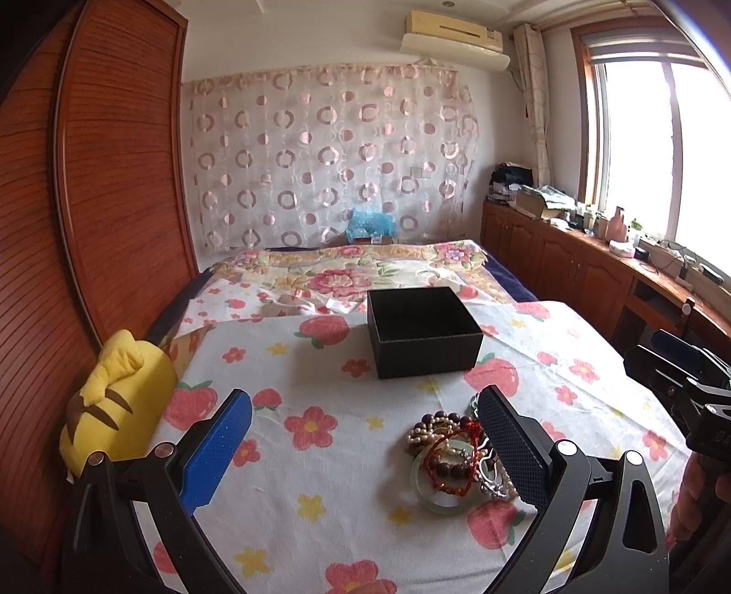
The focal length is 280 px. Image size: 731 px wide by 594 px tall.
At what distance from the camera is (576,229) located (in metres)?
1.36

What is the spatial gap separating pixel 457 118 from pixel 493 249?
1122 mm

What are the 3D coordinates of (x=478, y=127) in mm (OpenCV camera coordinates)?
(918, -1488, 1795)

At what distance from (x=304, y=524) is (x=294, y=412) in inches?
5.02

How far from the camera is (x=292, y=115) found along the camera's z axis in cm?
162.8

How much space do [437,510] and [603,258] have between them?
4.853 ft

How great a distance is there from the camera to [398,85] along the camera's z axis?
1.59m

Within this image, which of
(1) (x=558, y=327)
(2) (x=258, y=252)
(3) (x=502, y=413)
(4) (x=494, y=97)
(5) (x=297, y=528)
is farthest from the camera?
(4) (x=494, y=97)

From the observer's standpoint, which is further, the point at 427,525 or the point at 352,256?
the point at 352,256

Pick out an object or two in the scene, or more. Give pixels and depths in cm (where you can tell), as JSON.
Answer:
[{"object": "wooden wardrobe", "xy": [114, 183]}, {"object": "floral blanket", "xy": [347, 274], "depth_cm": 128.0}, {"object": "yellow plush toy", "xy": [114, 402]}, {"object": "cluttered wooden counter", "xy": [594, 242], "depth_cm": 113.0}]

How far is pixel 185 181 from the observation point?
5.618 ft

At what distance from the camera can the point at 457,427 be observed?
0.838 ft

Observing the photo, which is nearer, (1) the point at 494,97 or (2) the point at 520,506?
(2) the point at 520,506

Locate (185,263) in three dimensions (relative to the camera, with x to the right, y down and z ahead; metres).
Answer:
(-0.837, -0.222, 1.108)

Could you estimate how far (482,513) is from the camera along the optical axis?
0.584ft

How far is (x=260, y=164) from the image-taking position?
5.835 ft

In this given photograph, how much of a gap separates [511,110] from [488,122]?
0.985 ft

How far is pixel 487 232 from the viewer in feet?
7.04
